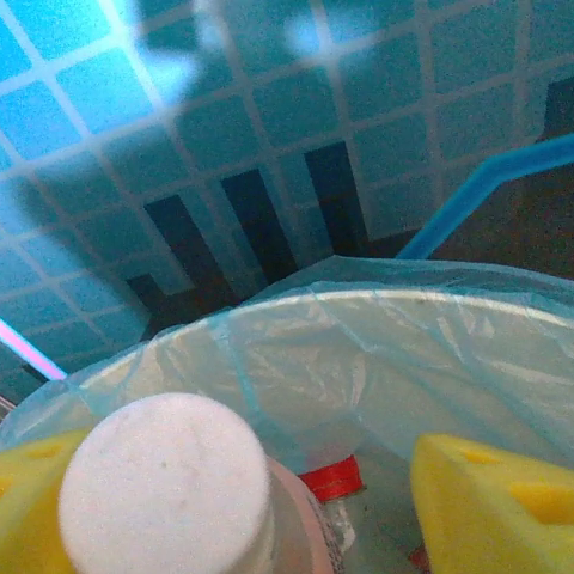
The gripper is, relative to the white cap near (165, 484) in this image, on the right.
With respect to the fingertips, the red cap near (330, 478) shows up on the right side of the frame.
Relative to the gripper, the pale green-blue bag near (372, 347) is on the right.
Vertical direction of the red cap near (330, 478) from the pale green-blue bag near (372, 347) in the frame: down
